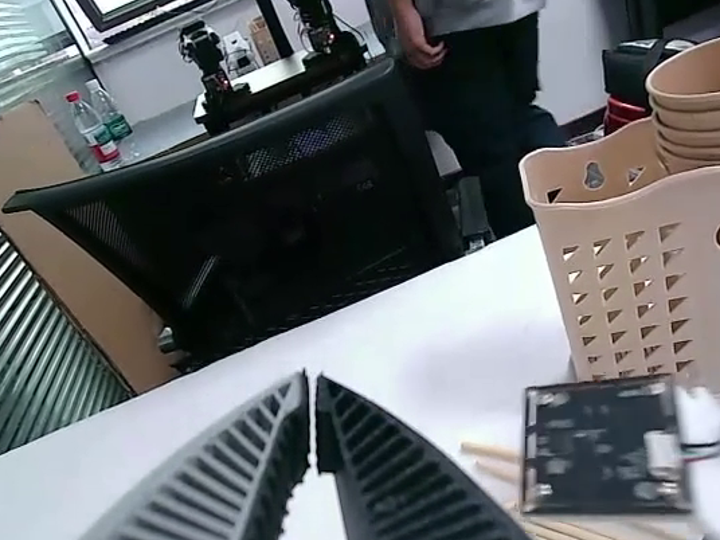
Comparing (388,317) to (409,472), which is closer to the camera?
(409,472)

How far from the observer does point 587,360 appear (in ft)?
1.187

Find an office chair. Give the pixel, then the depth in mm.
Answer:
(262,210), 775 mm

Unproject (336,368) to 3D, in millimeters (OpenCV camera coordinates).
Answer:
(-19, 80, 492)

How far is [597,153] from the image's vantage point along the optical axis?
35.3cm

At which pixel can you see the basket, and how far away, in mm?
(645, 281), 325 mm

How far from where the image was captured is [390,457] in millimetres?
101

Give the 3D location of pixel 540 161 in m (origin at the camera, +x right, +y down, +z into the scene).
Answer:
(0.102, -0.061, 0.353)

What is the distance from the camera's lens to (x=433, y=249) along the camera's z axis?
837mm

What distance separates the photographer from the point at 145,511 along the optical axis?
0.086 metres

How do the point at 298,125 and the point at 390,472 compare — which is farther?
the point at 298,125

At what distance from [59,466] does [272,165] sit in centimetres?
40.1

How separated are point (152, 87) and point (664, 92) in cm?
234.2

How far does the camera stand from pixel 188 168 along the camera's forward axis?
2.391 ft

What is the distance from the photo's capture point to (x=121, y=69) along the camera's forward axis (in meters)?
2.320

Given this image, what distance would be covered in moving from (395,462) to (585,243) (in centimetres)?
24.2

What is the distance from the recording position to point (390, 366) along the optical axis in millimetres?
470

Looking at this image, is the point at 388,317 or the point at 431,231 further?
the point at 431,231

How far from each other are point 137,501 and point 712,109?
11.31 inches
